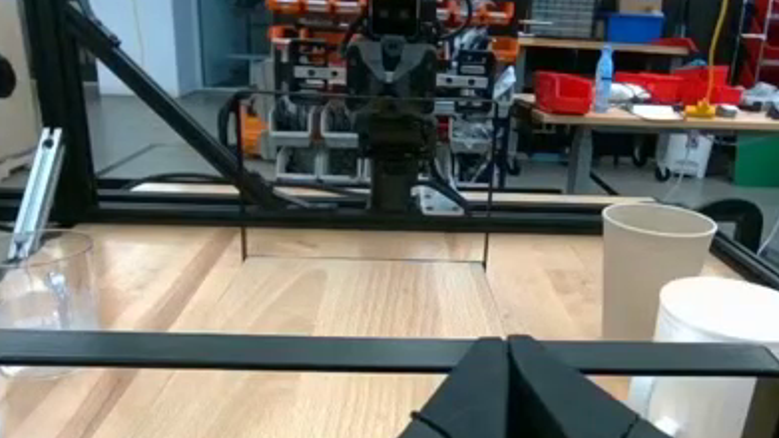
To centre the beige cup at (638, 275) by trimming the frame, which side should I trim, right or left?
Left
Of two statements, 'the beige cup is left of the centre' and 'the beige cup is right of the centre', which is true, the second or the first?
The second
